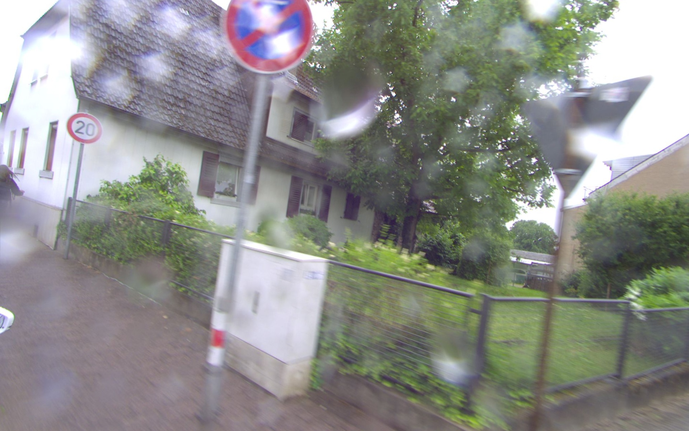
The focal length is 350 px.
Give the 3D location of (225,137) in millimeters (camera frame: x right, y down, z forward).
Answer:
(-3722, -2606, 10903)

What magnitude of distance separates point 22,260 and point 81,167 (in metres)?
2.03

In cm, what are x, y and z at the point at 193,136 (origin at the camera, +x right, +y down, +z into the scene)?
(-410, -230, 955)

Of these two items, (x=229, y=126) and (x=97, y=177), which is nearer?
(x=97, y=177)

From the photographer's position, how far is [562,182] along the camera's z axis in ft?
7.92

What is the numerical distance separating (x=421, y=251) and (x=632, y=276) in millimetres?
8825

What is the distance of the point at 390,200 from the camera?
1323 cm

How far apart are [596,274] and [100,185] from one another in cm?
1820

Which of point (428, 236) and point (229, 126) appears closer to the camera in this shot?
point (229, 126)

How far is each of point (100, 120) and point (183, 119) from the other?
248 cm

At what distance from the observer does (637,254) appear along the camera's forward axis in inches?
554

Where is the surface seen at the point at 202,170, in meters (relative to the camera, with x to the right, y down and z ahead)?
(-4.19, -1.53, 10.37)

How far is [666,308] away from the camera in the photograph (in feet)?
18.5

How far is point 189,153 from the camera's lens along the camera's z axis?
10.1m

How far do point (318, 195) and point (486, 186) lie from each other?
22.4 feet

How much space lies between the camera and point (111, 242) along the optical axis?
622 cm

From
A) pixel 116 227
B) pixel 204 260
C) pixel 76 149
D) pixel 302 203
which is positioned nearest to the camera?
pixel 204 260

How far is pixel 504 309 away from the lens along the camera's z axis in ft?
29.0

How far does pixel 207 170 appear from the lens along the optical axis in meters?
10.5

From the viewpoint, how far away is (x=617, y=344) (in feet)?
23.1

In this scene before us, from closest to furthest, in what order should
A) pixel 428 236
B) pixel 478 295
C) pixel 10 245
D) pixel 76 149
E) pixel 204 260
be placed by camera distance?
pixel 204 260 → pixel 76 149 → pixel 10 245 → pixel 478 295 → pixel 428 236

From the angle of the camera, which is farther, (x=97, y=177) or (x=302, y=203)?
(x=302, y=203)

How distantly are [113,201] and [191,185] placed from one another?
2334mm
